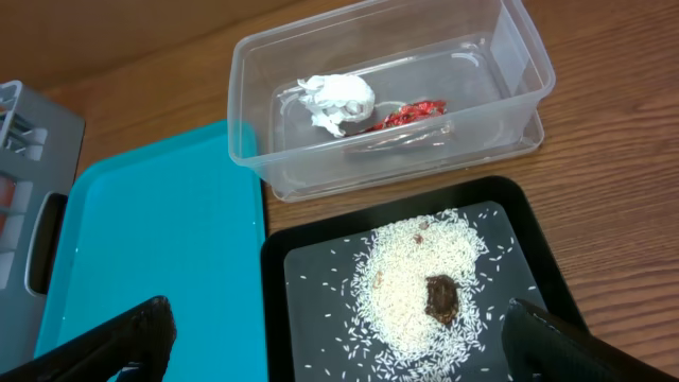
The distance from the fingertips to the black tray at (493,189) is 30.8 cm.
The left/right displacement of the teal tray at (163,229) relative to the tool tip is 23.4 cm left.
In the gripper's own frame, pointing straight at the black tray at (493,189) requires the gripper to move down.
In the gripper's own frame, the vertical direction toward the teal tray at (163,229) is down.
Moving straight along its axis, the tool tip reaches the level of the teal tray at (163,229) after 32.4 cm.
